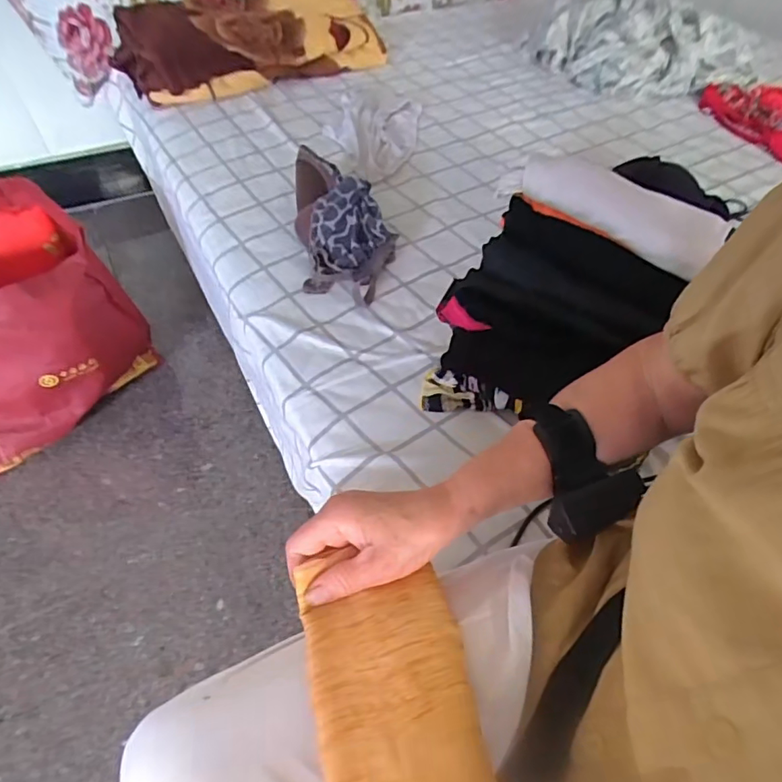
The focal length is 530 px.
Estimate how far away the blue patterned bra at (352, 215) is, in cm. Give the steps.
Opposite edges: (307, 147), (307, 293)
Real span ≈ 19.4 cm
Span in the image = 293 - 147 = 146 px
Depth = focal length * real span / span in the image = 530 * 19.4 / 146 = 70.4 cm
